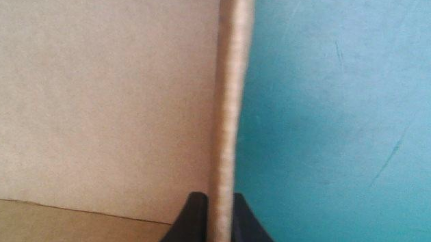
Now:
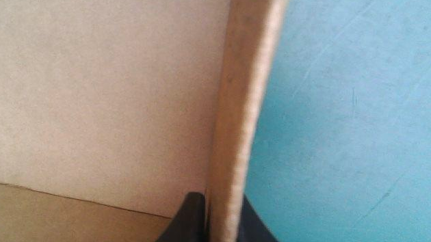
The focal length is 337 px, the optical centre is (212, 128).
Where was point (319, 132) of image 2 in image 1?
[310, 96]
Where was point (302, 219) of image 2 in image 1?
[312, 190]
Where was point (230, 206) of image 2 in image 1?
moved
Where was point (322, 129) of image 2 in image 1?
[312, 92]
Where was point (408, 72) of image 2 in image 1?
[390, 13]
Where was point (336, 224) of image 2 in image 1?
[349, 189]
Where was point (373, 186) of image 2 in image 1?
[380, 141]
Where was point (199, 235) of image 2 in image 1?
on the gripper
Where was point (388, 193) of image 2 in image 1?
[397, 146]
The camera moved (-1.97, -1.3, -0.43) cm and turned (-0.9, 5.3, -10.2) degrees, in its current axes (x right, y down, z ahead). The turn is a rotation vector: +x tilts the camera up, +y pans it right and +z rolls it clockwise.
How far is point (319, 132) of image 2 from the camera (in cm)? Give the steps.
Same point in image 1: (310, 96)
Lens distortion: small
Without the rotation = (310, 96) rotated by (0.9, -5.3, 10.2) degrees = (282, 106)
Disparity in x = 282 − 319 = -37 px
Pixels from centre = 282 − 212 = 70 px
Depth = (focal length × move right − pixels from centre × move ahead) ÷ disparity = (337 × (-1.97) − 70 × (-0.43)) ÷ (-37) = (-663.89 − (-30.1)) ÷ (-37) = -633.79 ÷ (-37) = 17.1 cm
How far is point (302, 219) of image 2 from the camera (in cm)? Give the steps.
Same point in image 1: (312, 190)
Lens distortion: small
Without the rotation = (312, 190) rotated by (0.9, -5.3, 10.2) degrees = (267, 197)
Disparity in x = 267 − 302 = -35 px
Pixels from centre = 267 − 212 = 55 px
Depth = (focal length × move right − pixels from centre × move ahead) ÷ disparity = (337 × (-1.97) − 55 × (-0.43)) ÷ (-35) = (-663.89 − (-23.65)) ÷ (-35) = -640.24 ÷ (-35) = 18.3 cm
